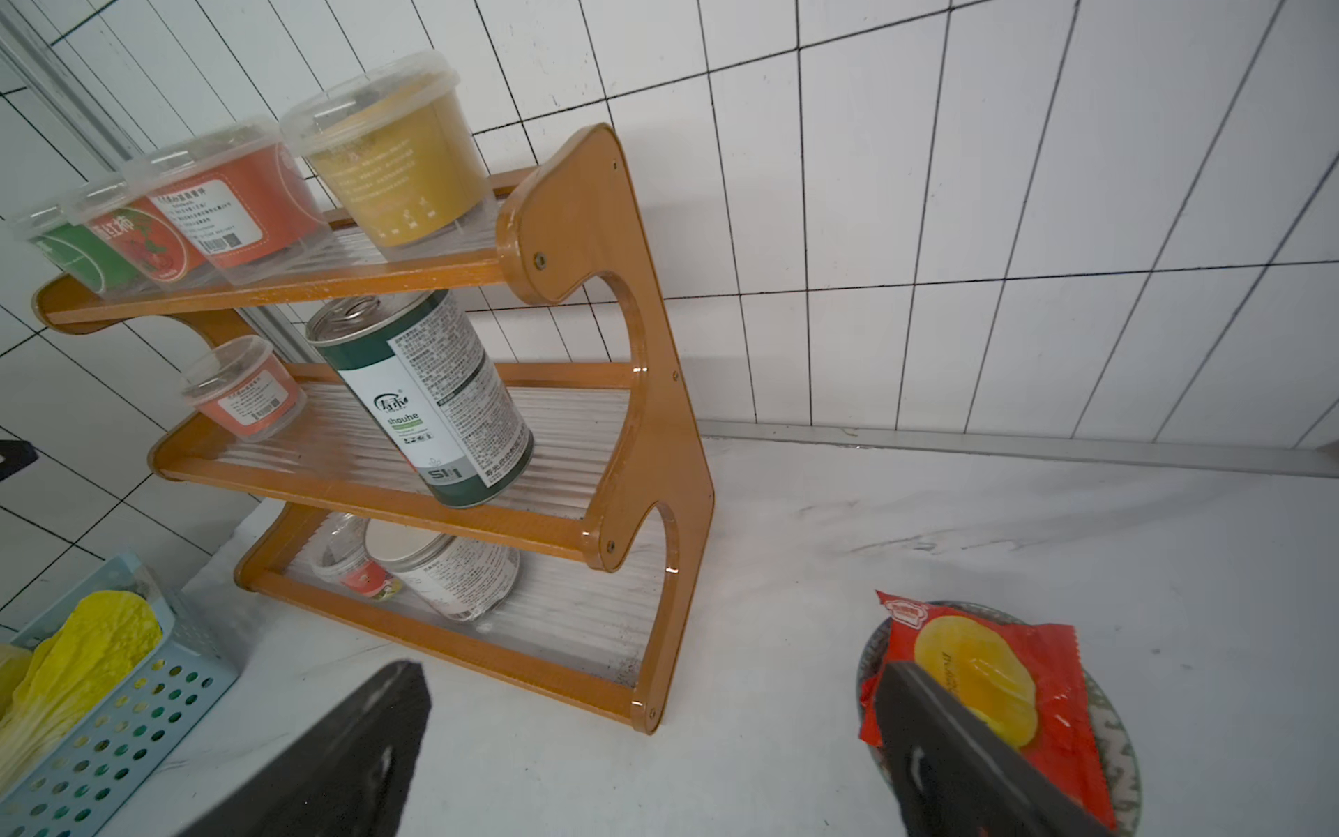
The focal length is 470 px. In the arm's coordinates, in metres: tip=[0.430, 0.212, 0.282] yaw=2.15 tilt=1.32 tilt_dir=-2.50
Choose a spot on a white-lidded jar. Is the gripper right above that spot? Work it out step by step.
White-lidded jar: pixel (457, 570)
Spot straight below the gripper: below the picture
Offset right in the picture ~ -0.207 m
Offset up in the picture ~ 0.165 m
Picture right, in the arm's axes = (cos(yaw), sin(yaw)) = (cos(2.15), sin(2.15)) = (-0.547, 0.837)
Picture up, in the arm's axes = (-sin(yaw), cos(yaw)) = (-0.837, -0.547)
Move = offset right * picture right + offset up * picture up = -0.207 * (-0.547, 0.837) + 0.165 * (-0.837, -0.547) = (-0.025, -0.264) m
Target = tip + move = (0.430, 0.212) + (-0.025, -0.264) = (0.405, -0.052) m
Distance to move = sqrt((-0.025)**2 + (-0.264)**2) = 0.265 m
Lined up (within 0.02 m)? 0.265 >= 0.02, so no
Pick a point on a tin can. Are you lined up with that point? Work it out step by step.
Tin can: pixel (402, 347)
Spot straight below the gripper: below the picture
Offset right in the picture ~ -0.128 m
Offset up in the picture ~ 0.158 m
Picture right, in the arm's axes = (cos(yaw), sin(yaw)) = (cos(2.15), sin(2.15)) = (-0.547, 0.837)
Picture up, in the arm's axes = (-sin(yaw), cos(yaw)) = (-0.837, -0.547)
Move = offset right * picture right + offset up * picture up = -0.128 * (-0.547, 0.837) + 0.158 * (-0.837, -0.547) = (-0.062, -0.194) m
Target = tip + move = (0.430, 0.212) + (-0.062, -0.194) = (0.368, 0.018) m
Distance to move = sqrt((-0.062)**2 + (-0.194)**2) = 0.204 m
Lined up (within 0.02 m)? 0.204 >= 0.02, so no
